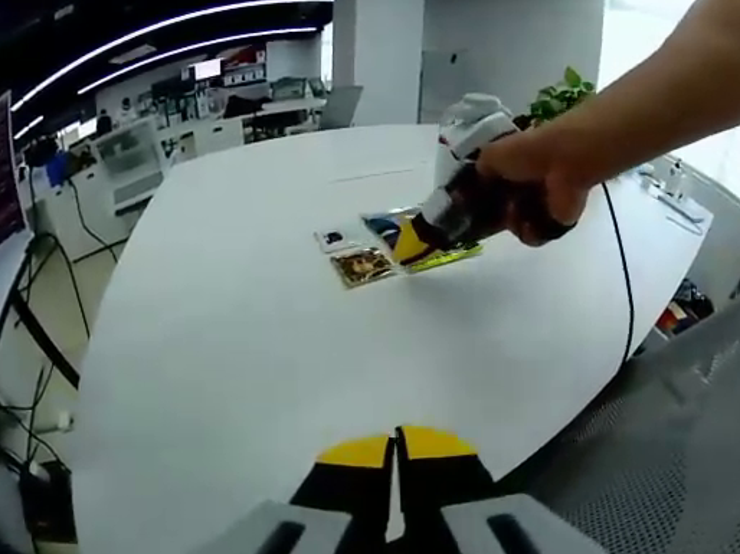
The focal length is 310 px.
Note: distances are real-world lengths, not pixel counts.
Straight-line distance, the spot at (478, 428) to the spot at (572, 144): 22.1 centimetres.
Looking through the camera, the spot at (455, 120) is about 26.8 centimetres away.
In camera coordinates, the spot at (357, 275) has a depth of 34.8 centimetres.
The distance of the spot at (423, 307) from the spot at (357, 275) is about 8.7 centimetres.
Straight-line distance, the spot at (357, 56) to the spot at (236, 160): 226.3 centimetres.
